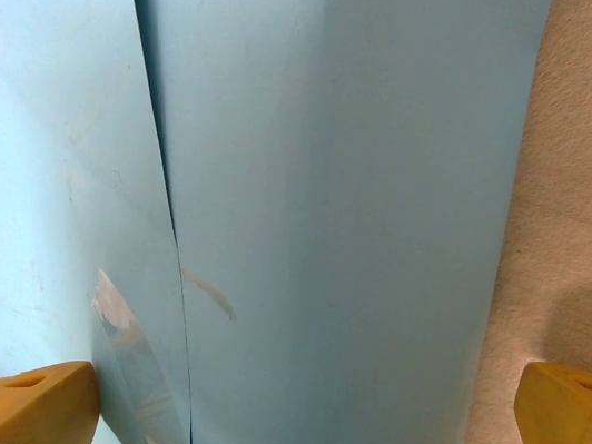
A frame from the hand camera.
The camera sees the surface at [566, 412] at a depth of 3 inches.
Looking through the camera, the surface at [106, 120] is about 3 inches away.
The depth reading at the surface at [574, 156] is 3 inches.
